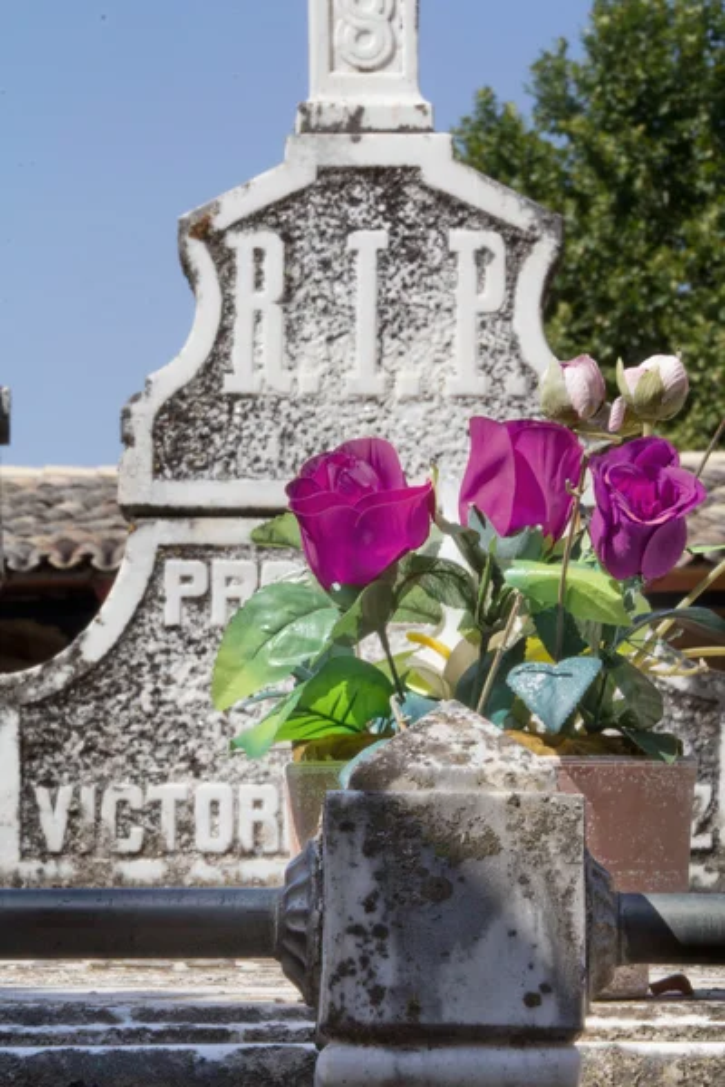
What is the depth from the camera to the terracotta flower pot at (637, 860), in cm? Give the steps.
Opposite edges: (626, 756), (626, 997)
True size parallel to the image plane ≈ 26.7 cm
Size in the image = 997 - 756 = 241 px
Focal length ≈ 1830 px
Depth = focal length * true size / size in the image = 1830 * 26.7 / 241 = 202.7 cm
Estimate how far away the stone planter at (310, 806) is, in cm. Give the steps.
Opposite edges: (293, 761), (293, 857)
True size parallel to the image plane ≈ 11.1 cm
Size in the image = 857 - 761 = 96 px
Depth = focal length * true size / size in the image = 1830 * 11.1 / 96 = 211.6 cm
